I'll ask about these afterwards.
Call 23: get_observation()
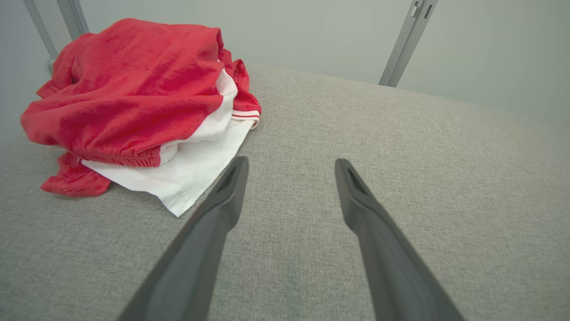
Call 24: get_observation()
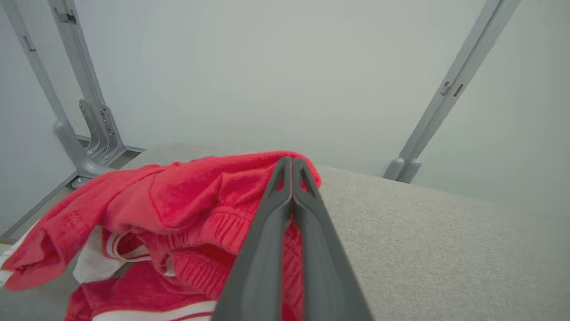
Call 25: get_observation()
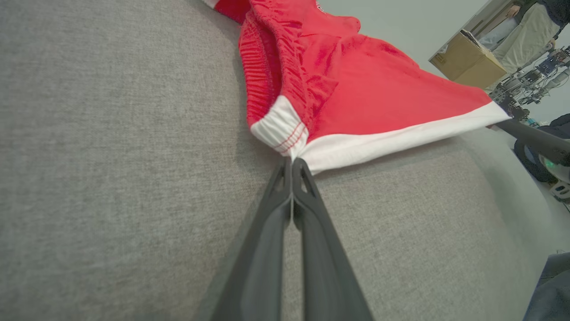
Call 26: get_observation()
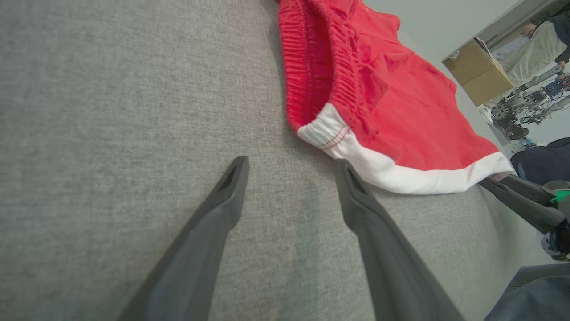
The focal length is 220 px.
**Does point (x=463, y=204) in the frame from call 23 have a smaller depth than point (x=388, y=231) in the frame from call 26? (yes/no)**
no

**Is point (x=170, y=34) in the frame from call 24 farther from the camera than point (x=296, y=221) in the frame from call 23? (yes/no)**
yes

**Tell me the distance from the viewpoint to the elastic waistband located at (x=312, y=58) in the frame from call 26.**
5.2 inches

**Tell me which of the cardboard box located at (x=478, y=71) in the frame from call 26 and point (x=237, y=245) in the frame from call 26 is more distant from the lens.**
the cardboard box located at (x=478, y=71) in the frame from call 26

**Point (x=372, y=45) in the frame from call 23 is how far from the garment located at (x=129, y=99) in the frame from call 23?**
26.1 inches

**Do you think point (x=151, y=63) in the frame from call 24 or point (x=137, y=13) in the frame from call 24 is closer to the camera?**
point (x=137, y=13) in the frame from call 24

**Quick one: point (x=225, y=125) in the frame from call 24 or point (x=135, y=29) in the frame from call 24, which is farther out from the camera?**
point (x=225, y=125) in the frame from call 24

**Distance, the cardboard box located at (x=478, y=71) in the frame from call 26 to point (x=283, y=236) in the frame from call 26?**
48.9 inches

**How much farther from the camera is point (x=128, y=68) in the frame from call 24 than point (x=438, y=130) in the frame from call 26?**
9.3 inches

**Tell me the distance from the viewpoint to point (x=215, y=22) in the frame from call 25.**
6.7 inches

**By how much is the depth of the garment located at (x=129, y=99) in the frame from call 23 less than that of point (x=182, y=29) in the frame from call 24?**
10.1 inches

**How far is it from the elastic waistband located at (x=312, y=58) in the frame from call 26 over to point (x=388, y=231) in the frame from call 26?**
4.1 inches

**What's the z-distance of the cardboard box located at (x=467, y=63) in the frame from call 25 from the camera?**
35.8 inches

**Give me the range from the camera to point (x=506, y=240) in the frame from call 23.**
7.2 inches

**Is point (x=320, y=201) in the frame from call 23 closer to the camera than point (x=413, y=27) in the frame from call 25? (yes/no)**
yes

